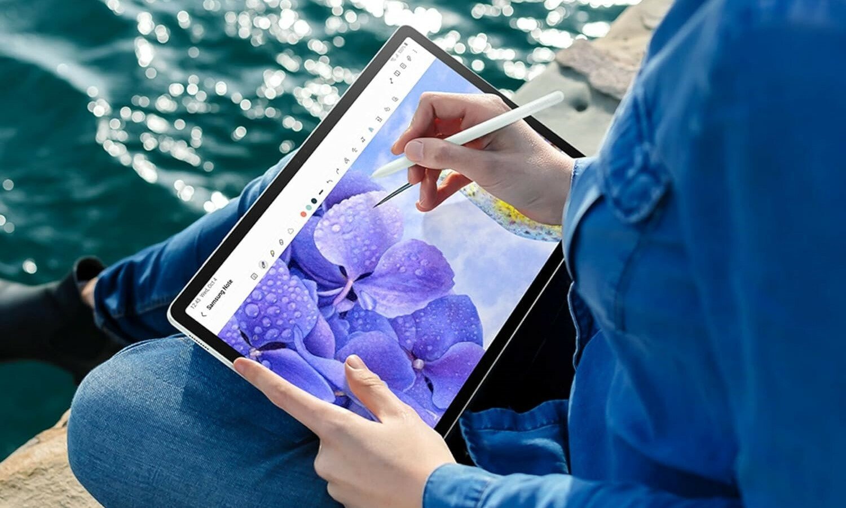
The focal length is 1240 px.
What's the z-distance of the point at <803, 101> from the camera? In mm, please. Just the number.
535

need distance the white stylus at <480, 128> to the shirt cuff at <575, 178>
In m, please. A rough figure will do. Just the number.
0.07

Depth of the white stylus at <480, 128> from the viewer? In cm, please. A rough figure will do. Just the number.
86

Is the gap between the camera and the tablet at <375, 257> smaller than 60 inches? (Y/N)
Y.

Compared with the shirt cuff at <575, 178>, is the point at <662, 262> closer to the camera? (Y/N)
Y.

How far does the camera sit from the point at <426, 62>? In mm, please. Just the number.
924

